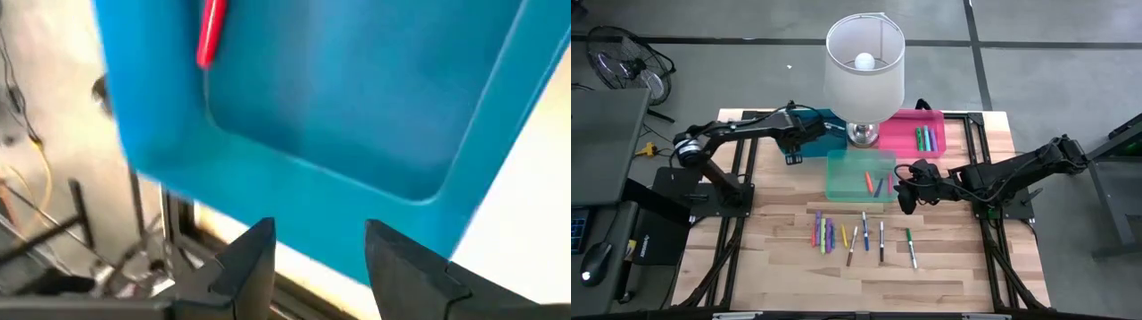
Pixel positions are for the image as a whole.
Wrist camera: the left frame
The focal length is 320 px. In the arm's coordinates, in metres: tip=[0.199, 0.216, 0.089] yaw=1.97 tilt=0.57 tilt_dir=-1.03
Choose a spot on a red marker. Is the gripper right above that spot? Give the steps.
Red marker: pixel (210, 32)
Where the gripper would land: (400, 159)
Offset right in the picture ≈ -0.120 m
Offset up in the picture ≈ 0.066 m
Picture right, in the arm's axes = (cos(yaw), sin(yaw)) = (cos(1.97), sin(1.97)) = (-0.389, 0.921)
Picture up, in the arm's axes = (-sin(yaw), cos(yaw)) = (-0.921, -0.389)
Move = offset right * picture right + offset up * picture up = -0.120 * (-0.389, 0.921) + 0.066 * (-0.921, -0.389) = (-0.014, -0.136) m
Target = tip + move = (0.199, 0.216) + (-0.014, -0.136) = (0.185, 0.080) m
Length of the move = sqrt((-0.014)^2 + (-0.136)^2) = 0.137 m
Lined up (within 0.02 m)? 0.137 >= 0.02, so no
